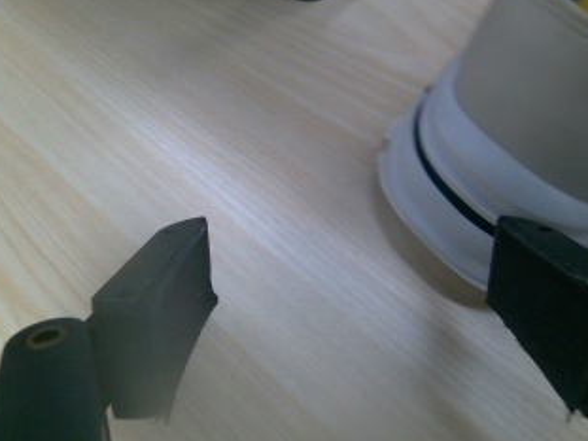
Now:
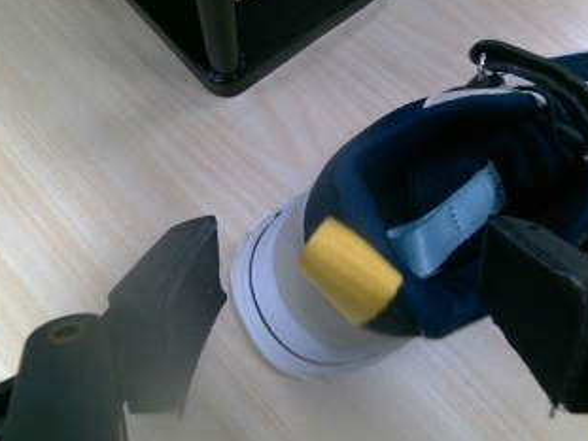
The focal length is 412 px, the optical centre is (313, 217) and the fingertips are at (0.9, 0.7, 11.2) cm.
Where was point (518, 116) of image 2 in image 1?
out of view
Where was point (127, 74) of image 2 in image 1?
out of view
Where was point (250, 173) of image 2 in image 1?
[360, 66]
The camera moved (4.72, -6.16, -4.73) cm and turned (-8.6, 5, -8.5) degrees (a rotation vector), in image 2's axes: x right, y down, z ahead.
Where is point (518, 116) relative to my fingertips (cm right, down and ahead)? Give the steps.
Match in image 1: out of view, so can't triangulate
Estimated depth ~ 13.6 cm
Right of the camera = (x - centre x) * depth / focal length = (518 - 313) * 13.6 / 412 = 6.8 cm
Down from the camera = (y - centre y) * depth / focal length = (116 - 217) * 13.6 / 412 = -3.3 cm
Offset = (right, down, depth) - fingertips = (6.8, -3.3, 13.6) - (0.9, 0.7, 11.2) = (5.9, -4.0, 2.4) cm
Between the fingers? no
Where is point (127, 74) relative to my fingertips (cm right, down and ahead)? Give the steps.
Match in image 1: out of view, so can't triangulate
Estimated depth ~ 21.5 cm
Right of the camera = (x - centre x) * depth / focal length = (127 - 313) * 21.5 / 412 = -9.7 cm
Down from the camera = (y - centre y) * depth / focal length = (74 - 217) * 21.5 / 412 = -7.5 cm
Offset = (right, down, depth) - fingertips = (-9.7, -7.5, 21.5) - (0.9, 0.7, 11.2) = (-10.6, -8.2, 10.3) cm
Between the fingers? no
